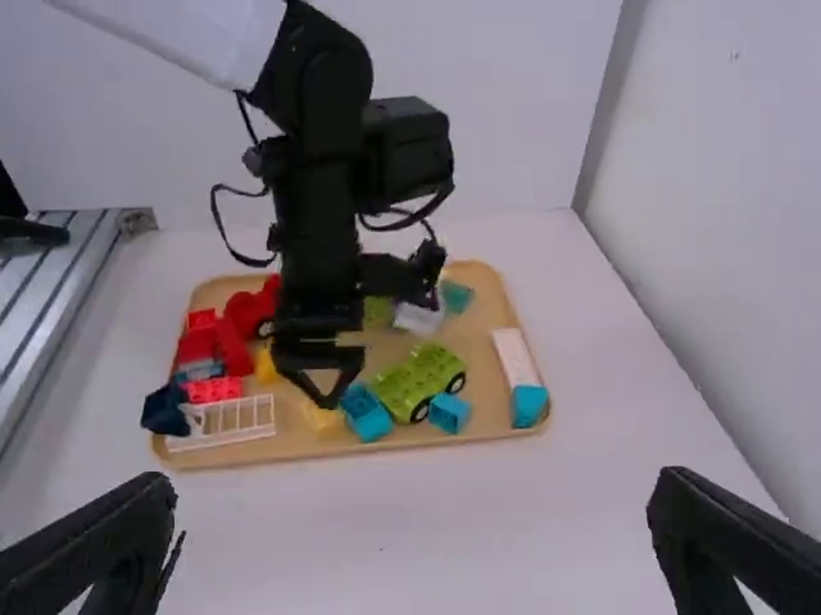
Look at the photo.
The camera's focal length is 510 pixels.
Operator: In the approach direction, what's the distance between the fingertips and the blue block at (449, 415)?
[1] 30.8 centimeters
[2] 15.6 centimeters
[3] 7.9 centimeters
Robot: [1] 30.8 centimeters
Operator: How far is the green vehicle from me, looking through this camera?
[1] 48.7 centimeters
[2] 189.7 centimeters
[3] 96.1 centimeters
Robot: [1] 48.7 centimeters
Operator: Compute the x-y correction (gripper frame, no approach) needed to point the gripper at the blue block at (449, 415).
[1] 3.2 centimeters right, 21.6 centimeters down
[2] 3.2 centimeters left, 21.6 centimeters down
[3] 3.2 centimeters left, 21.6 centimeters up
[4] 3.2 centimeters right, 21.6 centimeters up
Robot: [1] 3.2 centimeters right, 21.6 centimeters down
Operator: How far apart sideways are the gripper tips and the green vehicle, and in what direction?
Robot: 0.8 centimeters left
